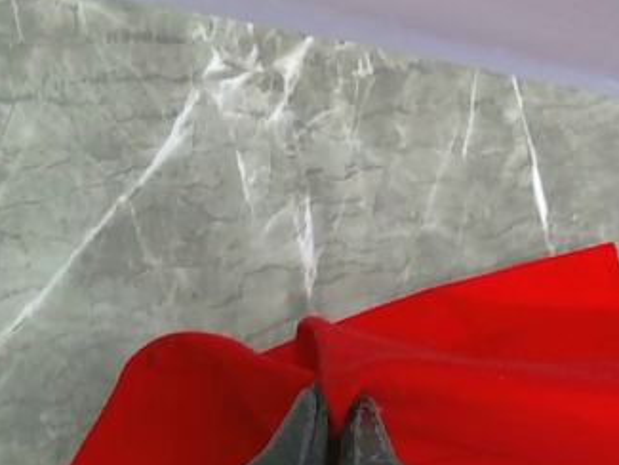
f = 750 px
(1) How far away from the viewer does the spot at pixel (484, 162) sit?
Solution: Measured from the camera, the spot at pixel (484, 162) is 27.5 cm away.
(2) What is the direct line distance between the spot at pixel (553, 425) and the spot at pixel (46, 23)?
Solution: In the real scene, the spot at pixel (553, 425) and the spot at pixel (46, 23) are separated by 18.5 cm, point to point.
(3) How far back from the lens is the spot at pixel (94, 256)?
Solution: Judging by eye, the spot at pixel (94, 256) is 21.2 cm from the camera.
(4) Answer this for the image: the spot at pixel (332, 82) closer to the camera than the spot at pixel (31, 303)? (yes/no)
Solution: no
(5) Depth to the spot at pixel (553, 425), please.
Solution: Measured from the camera, the spot at pixel (553, 425) is 20.4 cm away.
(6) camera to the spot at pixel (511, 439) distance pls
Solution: The range from the camera to the spot at pixel (511, 439) is 20.6 cm.
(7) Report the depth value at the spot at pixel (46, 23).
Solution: Relative to the camera, the spot at pixel (46, 23) sits at a depth of 22.7 cm.
